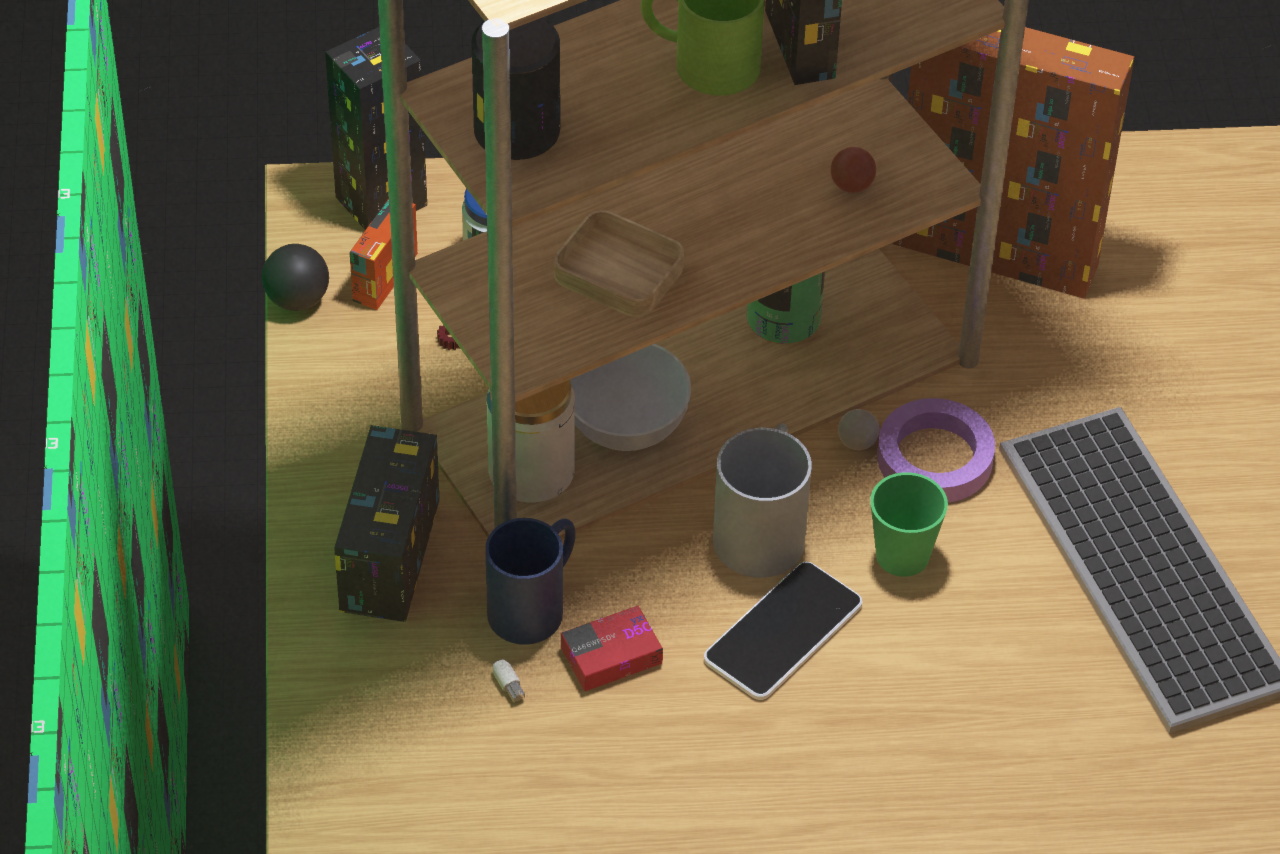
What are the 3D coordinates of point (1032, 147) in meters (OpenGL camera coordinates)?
(0.380, 0.270, -3.366)

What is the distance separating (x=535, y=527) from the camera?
317.8 centimetres

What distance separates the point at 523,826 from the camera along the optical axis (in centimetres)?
307.7

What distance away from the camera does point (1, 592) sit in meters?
4.18

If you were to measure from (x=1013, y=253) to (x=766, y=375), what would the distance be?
28.8cm

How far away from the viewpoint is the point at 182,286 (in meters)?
4.51

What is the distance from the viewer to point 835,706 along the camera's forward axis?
316.7 cm

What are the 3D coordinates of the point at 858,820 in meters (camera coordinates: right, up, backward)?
(0.194, -0.349, -3.087)

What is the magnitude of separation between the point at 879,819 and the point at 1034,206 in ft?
2.23

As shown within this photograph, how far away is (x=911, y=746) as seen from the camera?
10.301 feet

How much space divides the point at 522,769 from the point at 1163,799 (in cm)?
57.3

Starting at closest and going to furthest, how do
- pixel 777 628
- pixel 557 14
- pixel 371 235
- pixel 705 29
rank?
pixel 705 29 → pixel 777 628 → pixel 371 235 → pixel 557 14

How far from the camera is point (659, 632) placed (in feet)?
10.55

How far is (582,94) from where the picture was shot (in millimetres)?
3014

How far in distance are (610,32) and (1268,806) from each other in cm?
90.3

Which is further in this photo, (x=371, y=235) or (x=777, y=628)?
(x=371, y=235)
